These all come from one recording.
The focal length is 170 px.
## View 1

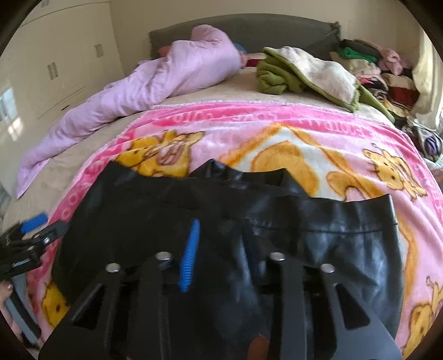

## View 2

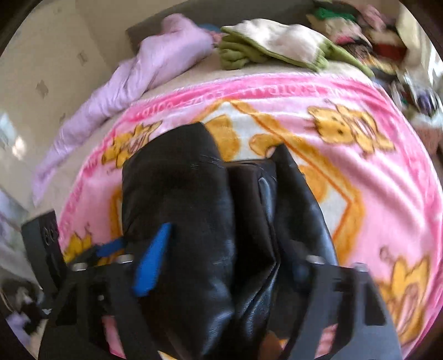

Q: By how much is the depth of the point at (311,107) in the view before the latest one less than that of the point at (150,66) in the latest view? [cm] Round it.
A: 17 centimetres
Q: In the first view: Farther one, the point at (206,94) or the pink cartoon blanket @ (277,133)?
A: the point at (206,94)
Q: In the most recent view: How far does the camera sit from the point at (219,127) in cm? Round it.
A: 36 centimetres
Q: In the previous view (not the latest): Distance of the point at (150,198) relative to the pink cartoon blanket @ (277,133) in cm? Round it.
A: 29 centimetres
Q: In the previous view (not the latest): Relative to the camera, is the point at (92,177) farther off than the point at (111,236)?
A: yep
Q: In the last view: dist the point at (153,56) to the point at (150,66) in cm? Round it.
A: 6 centimetres
